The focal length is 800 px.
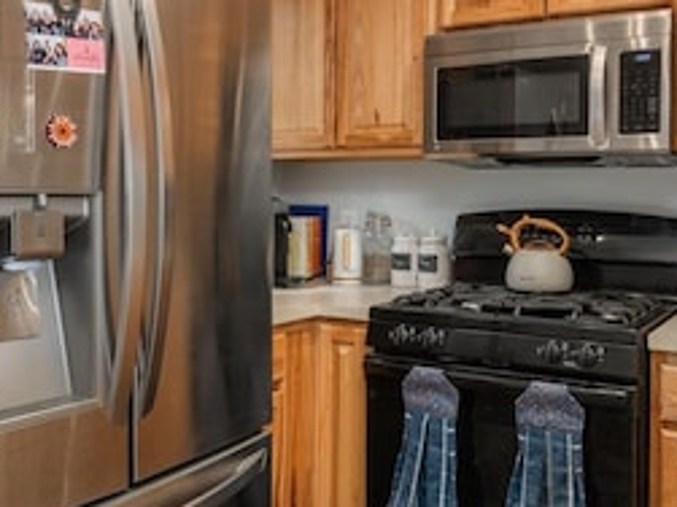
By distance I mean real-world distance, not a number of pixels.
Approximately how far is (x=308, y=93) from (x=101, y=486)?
69.4 inches

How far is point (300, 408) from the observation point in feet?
8.27

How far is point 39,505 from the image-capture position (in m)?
1.38

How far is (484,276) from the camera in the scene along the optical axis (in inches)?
111

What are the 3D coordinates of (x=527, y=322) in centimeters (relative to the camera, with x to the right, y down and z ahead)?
(51, 18, 214)

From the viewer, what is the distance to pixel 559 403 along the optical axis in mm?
2059

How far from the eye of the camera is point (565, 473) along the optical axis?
2.06 m

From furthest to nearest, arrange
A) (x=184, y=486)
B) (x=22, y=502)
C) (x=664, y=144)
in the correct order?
1. (x=664, y=144)
2. (x=184, y=486)
3. (x=22, y=502)

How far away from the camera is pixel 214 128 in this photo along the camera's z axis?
1643 mm

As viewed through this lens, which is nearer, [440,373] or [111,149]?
[111,149]

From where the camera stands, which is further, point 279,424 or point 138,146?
point 279,424

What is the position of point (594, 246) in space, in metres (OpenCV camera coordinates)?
(0.84, -0.03, 2.61)

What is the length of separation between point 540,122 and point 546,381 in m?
0.76

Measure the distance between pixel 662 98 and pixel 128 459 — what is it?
1.65 metres

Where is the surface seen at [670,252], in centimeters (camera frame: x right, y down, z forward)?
(105, -1, 251)

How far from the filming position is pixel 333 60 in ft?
9.29

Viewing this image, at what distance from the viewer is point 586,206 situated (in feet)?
8.79

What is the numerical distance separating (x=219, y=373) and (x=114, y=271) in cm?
38

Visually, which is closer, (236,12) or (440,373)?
(236,12)

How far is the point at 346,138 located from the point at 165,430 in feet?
4.89

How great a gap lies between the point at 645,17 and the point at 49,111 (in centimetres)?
164

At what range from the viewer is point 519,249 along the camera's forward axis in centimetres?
263

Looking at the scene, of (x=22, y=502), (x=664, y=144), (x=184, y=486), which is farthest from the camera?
(x=664, y=144)
